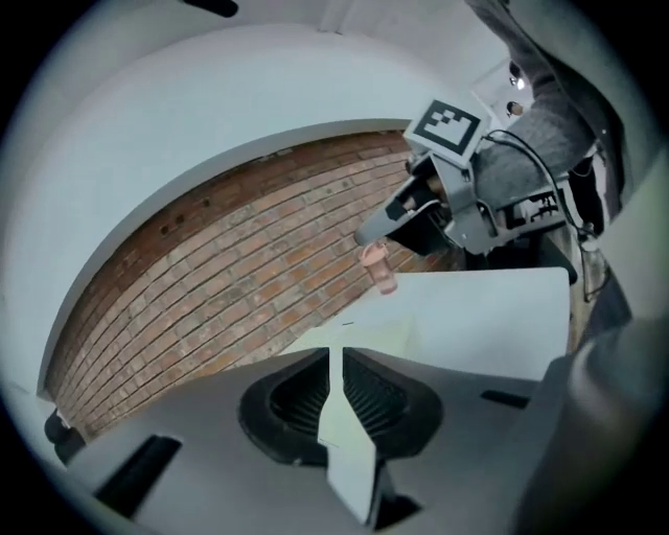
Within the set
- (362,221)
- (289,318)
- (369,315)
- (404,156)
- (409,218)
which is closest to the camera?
(409,218)

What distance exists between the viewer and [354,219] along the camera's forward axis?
0.649 meters

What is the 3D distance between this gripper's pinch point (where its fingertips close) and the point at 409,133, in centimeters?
19.4

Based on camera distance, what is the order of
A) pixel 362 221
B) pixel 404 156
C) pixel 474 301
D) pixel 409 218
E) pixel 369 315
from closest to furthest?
pixel 409 218
pixel 474 301
pixel 369 315
pixel 362 221
pixel 404 156

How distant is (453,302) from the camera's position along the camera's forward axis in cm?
30.2

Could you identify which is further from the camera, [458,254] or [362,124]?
[458,254]

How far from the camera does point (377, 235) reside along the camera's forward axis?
17.9 centimetres

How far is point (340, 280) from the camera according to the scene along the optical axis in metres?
0.615

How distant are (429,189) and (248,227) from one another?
559mm

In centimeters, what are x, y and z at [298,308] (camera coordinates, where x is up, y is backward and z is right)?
(-15.0, -55.6, -14.0)

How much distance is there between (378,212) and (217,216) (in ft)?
1.906

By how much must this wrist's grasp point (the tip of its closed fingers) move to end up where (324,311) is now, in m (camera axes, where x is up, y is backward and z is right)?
(-0.116, -0.478, -0.054)

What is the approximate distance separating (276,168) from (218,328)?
0.643 meters

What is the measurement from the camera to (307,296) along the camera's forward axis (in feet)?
1.871

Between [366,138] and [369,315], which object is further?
[366,138]

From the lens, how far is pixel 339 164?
640mm

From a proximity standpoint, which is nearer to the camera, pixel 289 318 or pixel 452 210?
pixel 452 210

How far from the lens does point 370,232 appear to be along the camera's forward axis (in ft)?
0.596

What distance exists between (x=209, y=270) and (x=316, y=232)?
412 mm

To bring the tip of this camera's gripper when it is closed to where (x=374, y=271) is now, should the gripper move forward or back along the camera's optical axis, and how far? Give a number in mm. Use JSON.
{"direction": "forward", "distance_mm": 408}

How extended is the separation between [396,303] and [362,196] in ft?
1.591

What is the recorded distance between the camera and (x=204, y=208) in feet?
1.499

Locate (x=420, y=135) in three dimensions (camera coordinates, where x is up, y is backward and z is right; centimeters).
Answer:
(12.5, -11.2, 7.9)

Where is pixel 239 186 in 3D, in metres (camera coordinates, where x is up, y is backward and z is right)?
(0.308, -0.502, -0.366)

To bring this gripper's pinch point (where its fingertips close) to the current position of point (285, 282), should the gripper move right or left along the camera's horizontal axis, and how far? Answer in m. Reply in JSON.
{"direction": "left", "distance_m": 0.190}

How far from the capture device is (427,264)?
2.506 feet

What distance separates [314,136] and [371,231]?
0.613m
